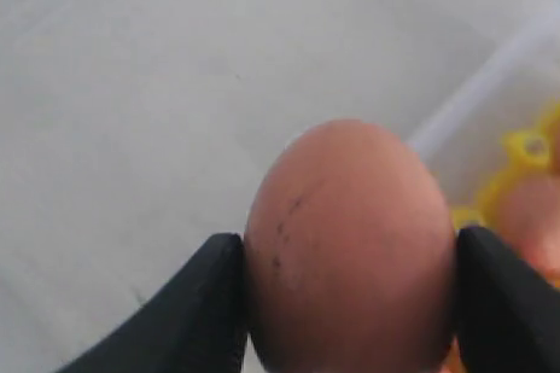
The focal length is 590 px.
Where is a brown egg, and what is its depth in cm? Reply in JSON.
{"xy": [349, 238], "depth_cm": 9.9}
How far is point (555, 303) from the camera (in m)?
0.086
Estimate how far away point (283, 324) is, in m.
0.100
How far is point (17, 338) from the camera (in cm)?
28.2
